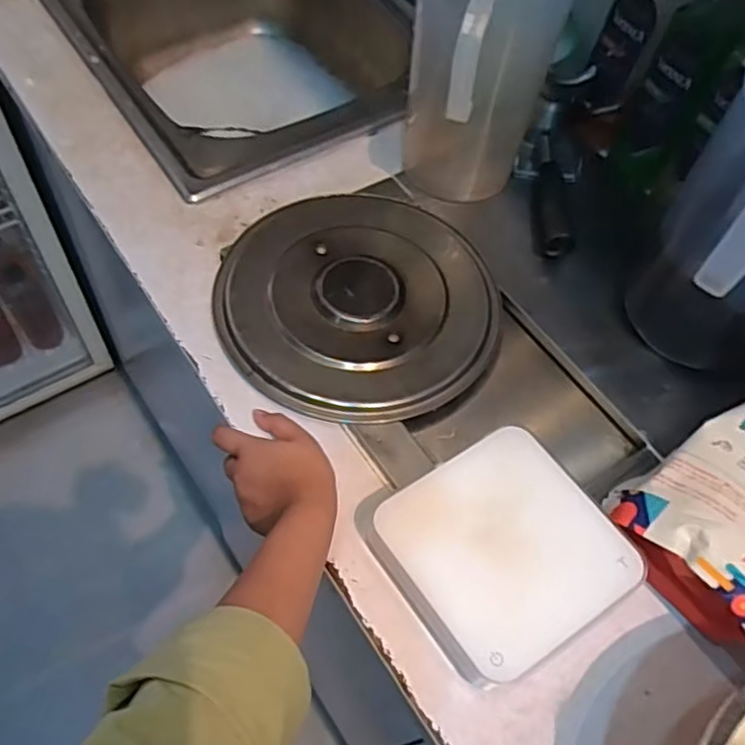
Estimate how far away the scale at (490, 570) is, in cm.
50.3
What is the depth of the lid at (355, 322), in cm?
63.0
